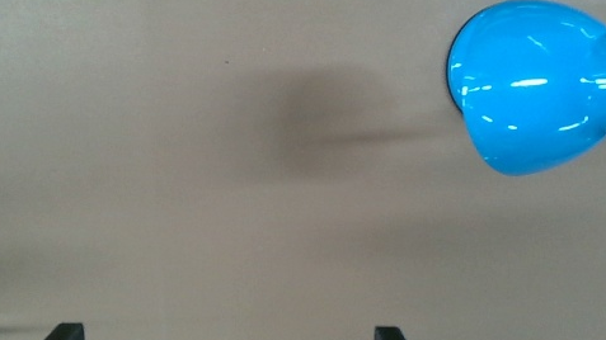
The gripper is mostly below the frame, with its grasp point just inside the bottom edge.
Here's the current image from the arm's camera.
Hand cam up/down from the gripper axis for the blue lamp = up
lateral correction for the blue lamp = right
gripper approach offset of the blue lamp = 0.139 meters
